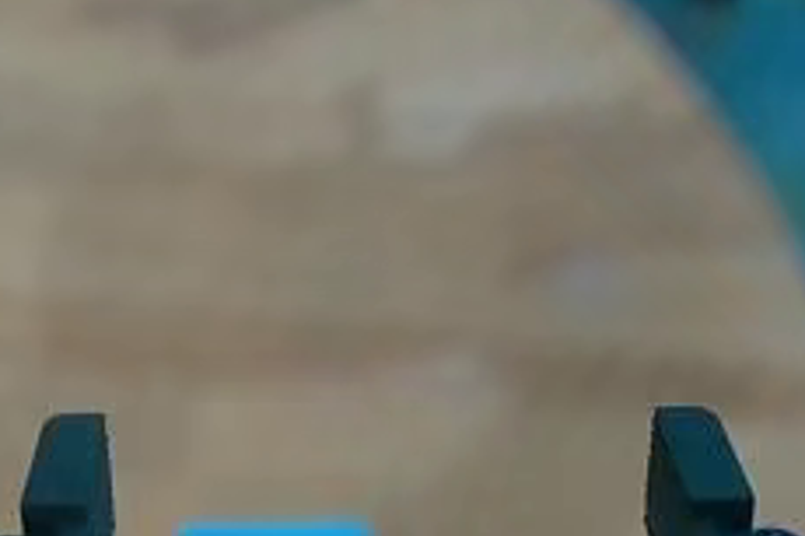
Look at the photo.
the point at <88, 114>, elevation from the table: 0.0 centimeters
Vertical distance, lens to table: 30.1 centimeters
